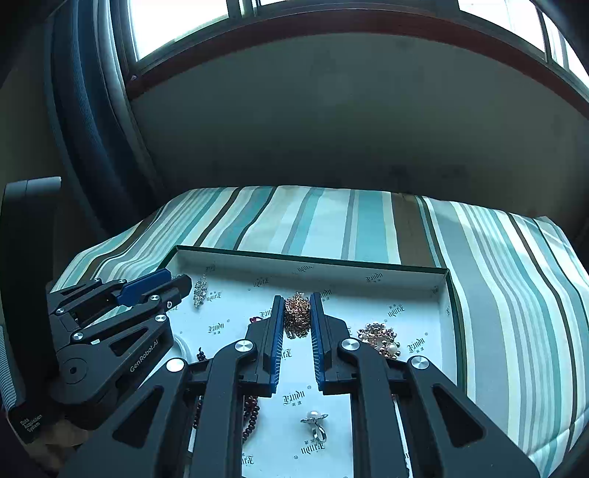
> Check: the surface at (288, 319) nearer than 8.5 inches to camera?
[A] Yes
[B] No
A
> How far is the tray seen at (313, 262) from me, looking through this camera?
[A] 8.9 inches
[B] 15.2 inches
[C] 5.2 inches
A
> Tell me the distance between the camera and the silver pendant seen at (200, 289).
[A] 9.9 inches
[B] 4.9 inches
A
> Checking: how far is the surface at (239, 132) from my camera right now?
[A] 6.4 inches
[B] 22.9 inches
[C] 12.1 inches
B
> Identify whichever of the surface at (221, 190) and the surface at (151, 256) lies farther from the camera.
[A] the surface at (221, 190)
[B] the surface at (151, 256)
A
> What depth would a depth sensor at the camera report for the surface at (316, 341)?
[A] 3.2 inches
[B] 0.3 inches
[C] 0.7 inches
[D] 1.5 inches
A
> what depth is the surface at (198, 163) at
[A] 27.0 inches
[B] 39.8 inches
A
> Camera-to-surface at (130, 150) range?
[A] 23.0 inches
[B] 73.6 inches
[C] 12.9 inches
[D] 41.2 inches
A
